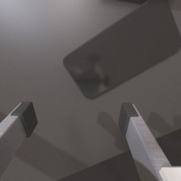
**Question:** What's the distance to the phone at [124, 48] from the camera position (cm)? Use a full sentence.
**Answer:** Relative to the camera, the phone at [124, 48] sits at a depth of 15.1 centimetres.

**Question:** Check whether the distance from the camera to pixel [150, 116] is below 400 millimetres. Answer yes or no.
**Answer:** yes

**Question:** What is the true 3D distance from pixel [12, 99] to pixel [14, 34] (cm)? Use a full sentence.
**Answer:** A string stretched from pixel [12, 99] to pixel [14, 34] would measure 10.3 centimetres.

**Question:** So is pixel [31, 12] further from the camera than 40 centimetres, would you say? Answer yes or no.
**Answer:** no

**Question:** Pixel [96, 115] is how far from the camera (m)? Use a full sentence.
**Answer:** Pixel [96, 115] appears at a camera distance of 0.191 metres.

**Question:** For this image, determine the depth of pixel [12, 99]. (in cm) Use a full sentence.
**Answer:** Looking through the camera, pixel [12, 99] is about 18.7 centimetres away.

